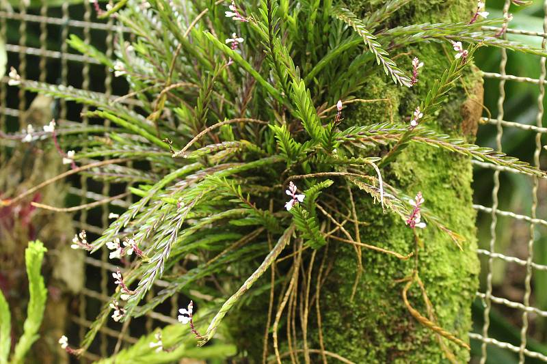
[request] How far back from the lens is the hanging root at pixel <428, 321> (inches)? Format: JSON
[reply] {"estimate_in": 20.5}
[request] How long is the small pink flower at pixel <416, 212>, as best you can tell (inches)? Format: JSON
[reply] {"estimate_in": 0.8}
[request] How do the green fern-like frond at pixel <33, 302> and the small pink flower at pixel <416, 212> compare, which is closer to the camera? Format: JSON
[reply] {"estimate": "small pink flower"}
